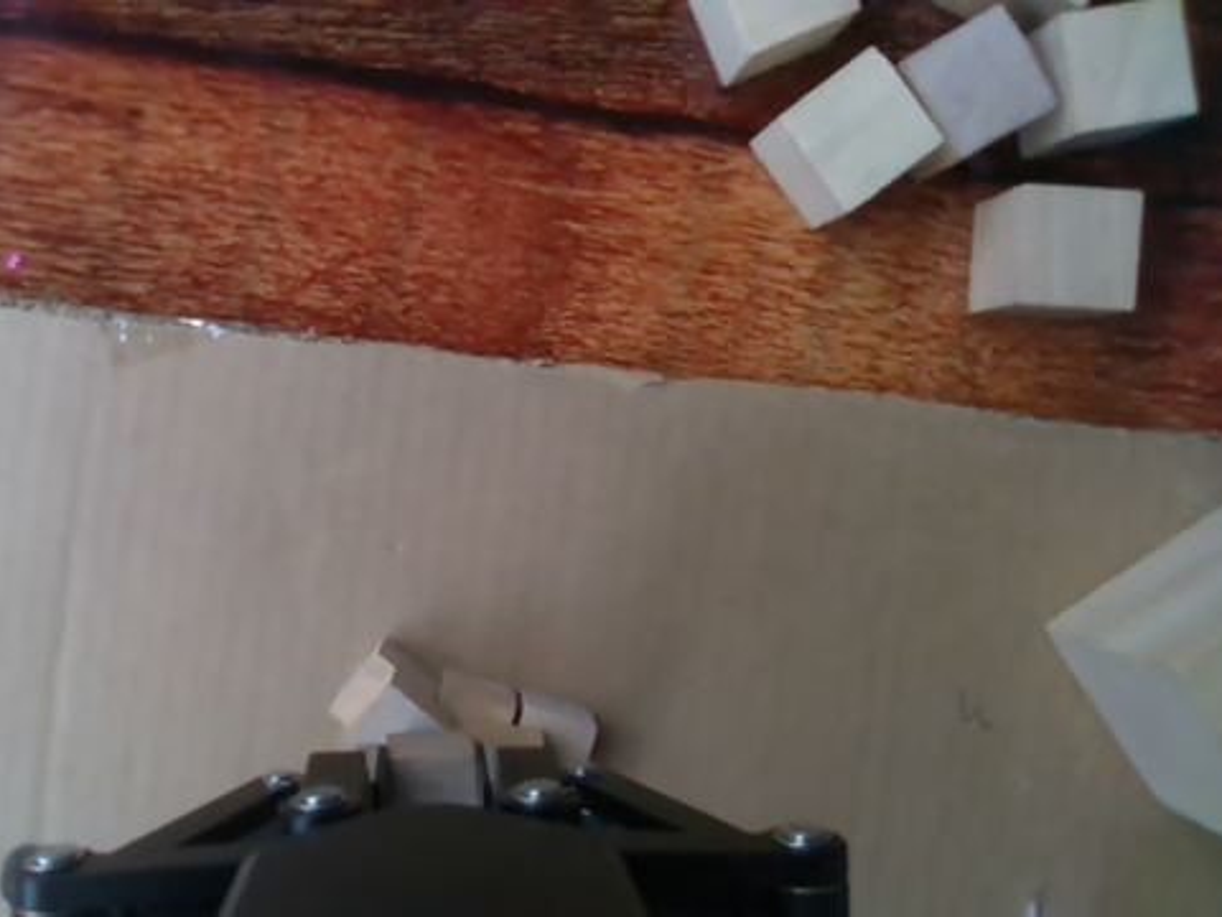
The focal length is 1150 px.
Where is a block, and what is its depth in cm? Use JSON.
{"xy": [846, 141], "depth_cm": 29.0}
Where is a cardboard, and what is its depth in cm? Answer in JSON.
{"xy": [26, 564], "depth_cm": 31.7}
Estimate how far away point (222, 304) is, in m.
0.322
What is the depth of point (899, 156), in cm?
28.9
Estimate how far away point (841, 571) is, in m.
0.317
